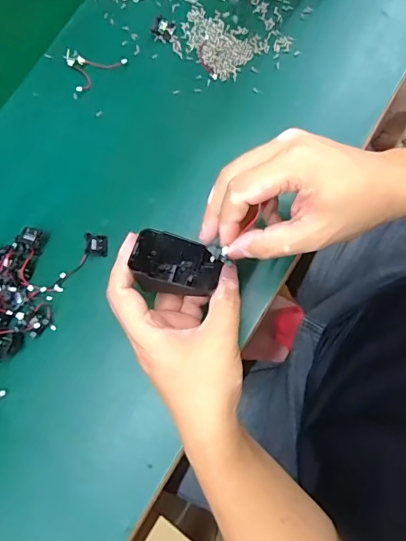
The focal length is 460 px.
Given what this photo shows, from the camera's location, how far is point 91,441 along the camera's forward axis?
1.429ft

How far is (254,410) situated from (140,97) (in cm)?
38.8

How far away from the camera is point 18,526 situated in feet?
1.421

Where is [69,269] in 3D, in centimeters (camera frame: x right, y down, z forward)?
(-13.0, -0.1, 45.4)

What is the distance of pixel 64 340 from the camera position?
45.0 centimetres

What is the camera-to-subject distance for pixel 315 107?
18.78 inches

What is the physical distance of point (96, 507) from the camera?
427 millimetres

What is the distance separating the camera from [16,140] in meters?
0.477

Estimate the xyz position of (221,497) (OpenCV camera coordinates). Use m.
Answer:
(0.014, 0.162, 0.337)

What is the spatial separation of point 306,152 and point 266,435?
1.207ft

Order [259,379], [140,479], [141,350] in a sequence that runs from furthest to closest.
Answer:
1. [259,379]
2. [140,479]
3. [141,350]

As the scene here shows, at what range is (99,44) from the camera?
1.588 ft

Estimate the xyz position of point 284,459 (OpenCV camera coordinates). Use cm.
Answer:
(9.3, 21.1, 52.4)

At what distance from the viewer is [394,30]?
472mm

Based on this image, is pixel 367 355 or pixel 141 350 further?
pixel 367 355

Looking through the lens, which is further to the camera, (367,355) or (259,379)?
(259,379)

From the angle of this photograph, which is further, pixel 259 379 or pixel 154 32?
pixel 259 379

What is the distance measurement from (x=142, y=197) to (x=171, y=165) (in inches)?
1.80

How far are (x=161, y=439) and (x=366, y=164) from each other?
0.977 ft

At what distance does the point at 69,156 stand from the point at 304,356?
355 mm

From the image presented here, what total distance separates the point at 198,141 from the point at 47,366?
27.0 cm

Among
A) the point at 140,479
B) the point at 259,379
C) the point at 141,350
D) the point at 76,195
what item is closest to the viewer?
the point at 141,350

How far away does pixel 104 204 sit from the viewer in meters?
0.469
